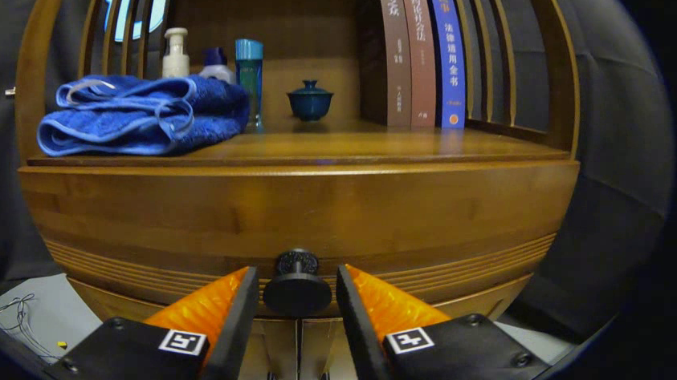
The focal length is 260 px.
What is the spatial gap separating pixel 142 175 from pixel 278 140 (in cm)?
11.8

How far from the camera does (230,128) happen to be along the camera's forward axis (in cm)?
22.1

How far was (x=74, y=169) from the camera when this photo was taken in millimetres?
120

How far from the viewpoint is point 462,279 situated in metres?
0.192

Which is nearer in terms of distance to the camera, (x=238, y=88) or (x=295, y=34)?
(x=238, y=88)

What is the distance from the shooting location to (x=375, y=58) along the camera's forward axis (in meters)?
0.348

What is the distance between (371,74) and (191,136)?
32.4 cm

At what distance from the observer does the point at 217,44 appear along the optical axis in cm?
38.7

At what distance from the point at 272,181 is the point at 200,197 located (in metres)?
0.045

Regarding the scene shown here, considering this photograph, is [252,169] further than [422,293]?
No

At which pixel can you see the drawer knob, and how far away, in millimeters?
(297, 285), 126 millimeters

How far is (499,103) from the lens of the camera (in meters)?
0.294

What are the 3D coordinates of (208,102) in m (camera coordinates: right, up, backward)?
(-0.106, 0.082, -0.186)

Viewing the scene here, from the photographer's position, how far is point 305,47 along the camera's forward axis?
16.61 inches

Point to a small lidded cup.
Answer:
(310, 100)

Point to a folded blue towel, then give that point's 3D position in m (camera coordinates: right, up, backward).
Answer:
(143, 115), at (-0.135, 0.057, -0.139)

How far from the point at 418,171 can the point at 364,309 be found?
9.6cm

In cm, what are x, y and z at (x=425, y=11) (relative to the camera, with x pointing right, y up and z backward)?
(14.0, 28.5, -27.9)

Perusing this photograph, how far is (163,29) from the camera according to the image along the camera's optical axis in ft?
1.078

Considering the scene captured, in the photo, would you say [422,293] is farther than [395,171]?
Yes

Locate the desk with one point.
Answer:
(340,146)
